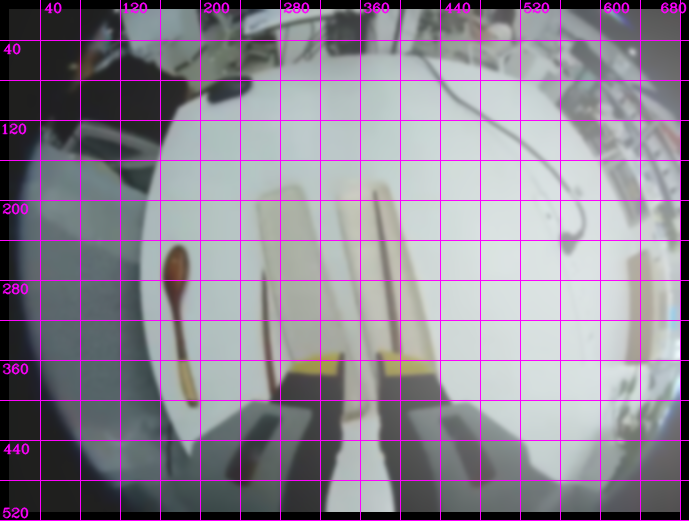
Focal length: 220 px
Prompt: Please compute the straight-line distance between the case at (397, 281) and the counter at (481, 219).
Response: About 13.4 centimetres.

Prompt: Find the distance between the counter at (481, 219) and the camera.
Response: About 23.0 centimetres.

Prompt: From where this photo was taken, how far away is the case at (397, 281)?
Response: About 19.4 centimetres.

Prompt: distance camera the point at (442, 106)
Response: About 29.9 centimetres.

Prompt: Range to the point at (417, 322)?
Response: About 18.7 centimetres.

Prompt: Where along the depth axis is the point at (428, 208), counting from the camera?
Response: About 22.9 centimetres.

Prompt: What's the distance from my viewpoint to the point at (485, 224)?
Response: About 22.8 centimetres.

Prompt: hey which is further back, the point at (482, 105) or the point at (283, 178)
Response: The point at (482, 105).

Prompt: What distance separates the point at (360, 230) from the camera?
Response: About 21.0 centimetres.

